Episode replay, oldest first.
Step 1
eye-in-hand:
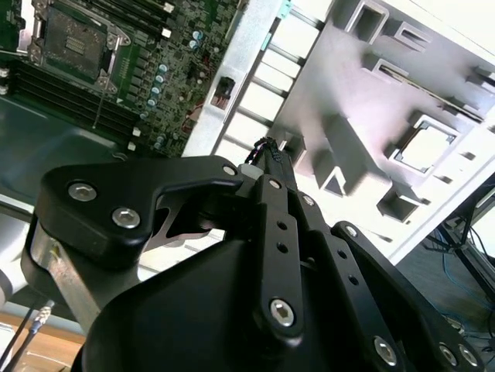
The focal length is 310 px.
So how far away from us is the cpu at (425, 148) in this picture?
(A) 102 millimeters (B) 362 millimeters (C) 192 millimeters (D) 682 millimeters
B

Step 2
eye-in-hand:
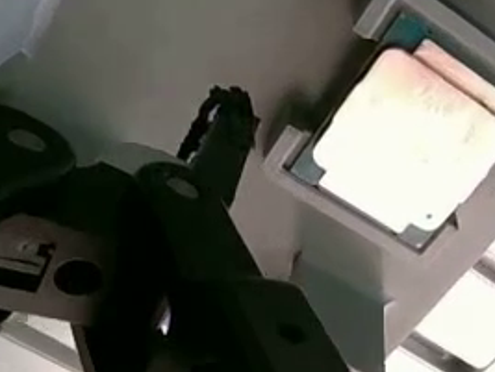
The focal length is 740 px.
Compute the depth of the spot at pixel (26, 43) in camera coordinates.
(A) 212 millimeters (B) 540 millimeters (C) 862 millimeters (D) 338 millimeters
A

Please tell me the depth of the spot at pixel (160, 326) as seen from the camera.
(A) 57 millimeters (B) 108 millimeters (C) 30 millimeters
B

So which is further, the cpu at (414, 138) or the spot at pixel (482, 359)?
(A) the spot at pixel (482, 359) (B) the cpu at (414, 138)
A

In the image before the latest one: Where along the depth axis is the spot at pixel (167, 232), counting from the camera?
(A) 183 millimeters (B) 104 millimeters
B

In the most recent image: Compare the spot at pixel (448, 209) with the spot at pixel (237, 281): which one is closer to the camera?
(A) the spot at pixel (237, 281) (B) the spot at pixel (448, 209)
A

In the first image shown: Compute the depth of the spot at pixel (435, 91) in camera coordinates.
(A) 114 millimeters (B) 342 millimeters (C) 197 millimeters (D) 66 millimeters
B

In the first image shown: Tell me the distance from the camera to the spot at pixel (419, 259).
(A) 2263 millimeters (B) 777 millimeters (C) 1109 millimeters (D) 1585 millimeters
D

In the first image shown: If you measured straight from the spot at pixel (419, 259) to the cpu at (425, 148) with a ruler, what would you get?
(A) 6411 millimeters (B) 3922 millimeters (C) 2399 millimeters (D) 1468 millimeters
D

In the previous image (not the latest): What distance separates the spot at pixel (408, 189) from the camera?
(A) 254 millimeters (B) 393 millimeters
B

